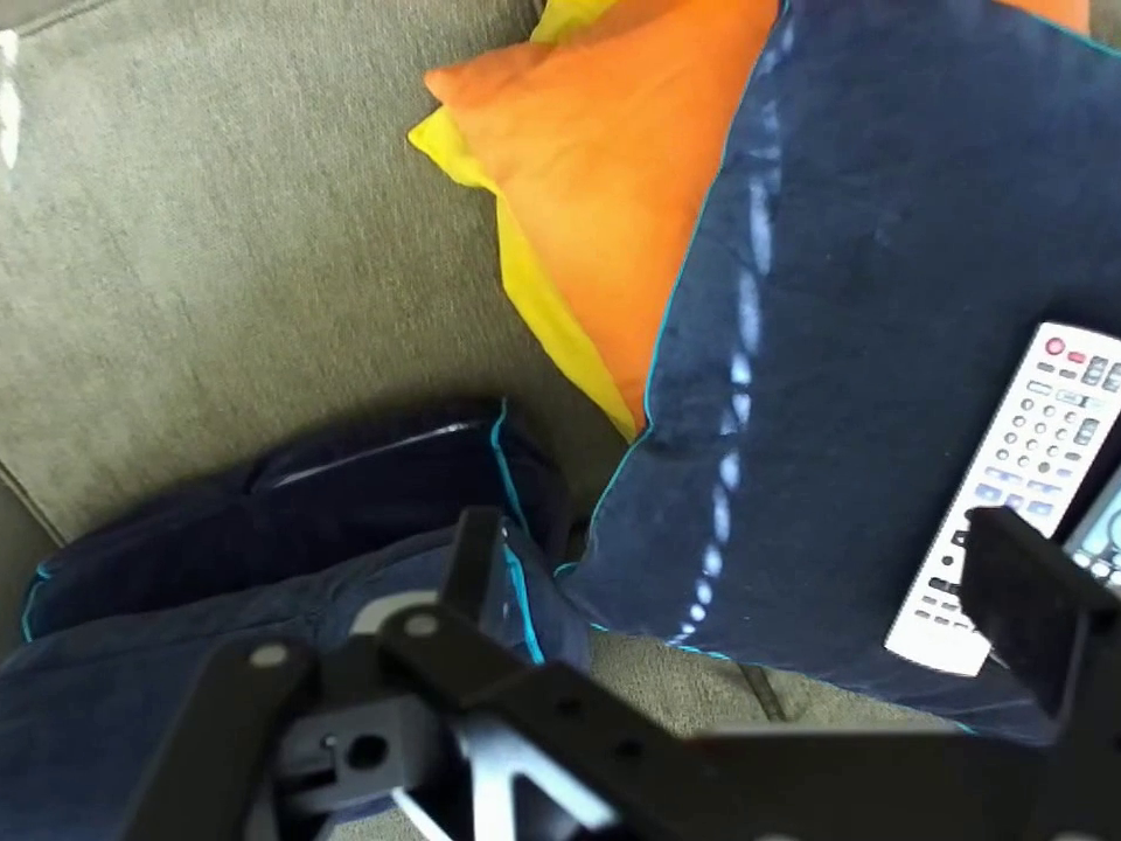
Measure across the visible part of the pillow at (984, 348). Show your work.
Real size ≈ 36.9 cm
Edge pixels: (857, 690), (1097, 48)
Size in the image = √((1097 − 857)² + (690 − 48)²) = 685 px
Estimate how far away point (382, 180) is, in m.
0.658
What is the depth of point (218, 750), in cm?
9.1
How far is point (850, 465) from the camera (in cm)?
43.7
